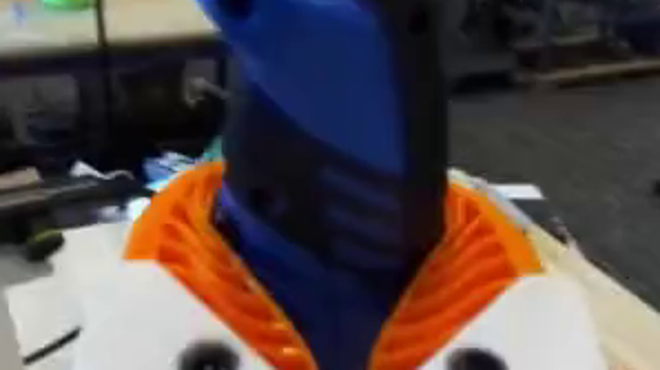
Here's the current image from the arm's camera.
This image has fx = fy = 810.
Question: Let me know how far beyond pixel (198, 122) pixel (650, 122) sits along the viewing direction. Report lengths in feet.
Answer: Pixel (650, 122) is farther by 4.4 feet.

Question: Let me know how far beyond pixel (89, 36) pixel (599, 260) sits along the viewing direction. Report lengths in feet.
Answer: Pixel (599, 260) is farther by 1.6 feet.

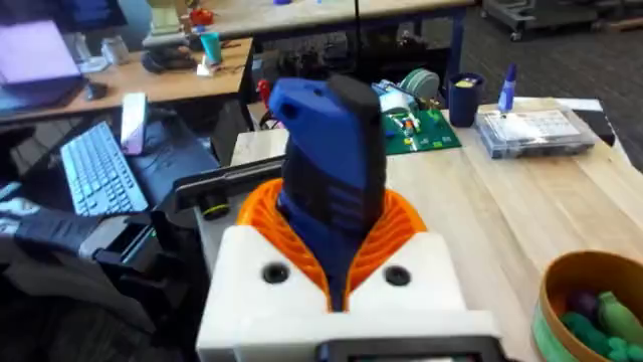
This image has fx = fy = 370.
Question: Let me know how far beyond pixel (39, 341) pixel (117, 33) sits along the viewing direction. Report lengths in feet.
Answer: Pixel (117, 33) is farther by 2.2 feet.

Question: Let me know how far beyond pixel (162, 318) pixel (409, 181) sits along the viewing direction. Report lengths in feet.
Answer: Pixel (409, 181) is farther by 1.0 feet.

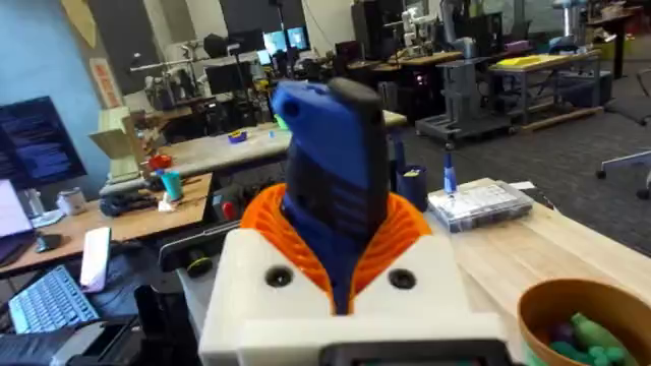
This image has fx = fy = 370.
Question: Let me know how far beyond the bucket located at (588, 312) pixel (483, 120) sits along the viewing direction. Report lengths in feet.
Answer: Pixel (483, 120) is farther by 12.4 feet.

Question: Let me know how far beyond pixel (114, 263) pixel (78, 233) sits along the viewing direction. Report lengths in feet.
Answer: Pixel (78, 233) is farther by 1.9 feet.

